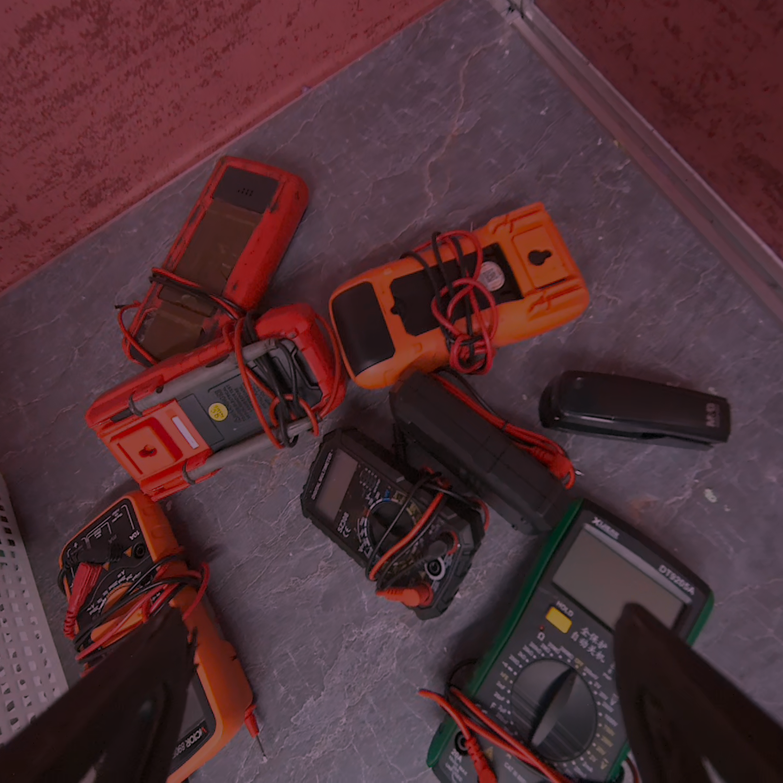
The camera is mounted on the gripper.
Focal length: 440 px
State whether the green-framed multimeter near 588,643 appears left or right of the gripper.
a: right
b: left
a
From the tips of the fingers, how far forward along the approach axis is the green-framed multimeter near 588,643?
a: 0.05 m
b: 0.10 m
b
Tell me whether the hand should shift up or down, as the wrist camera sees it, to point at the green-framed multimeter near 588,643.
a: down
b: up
a
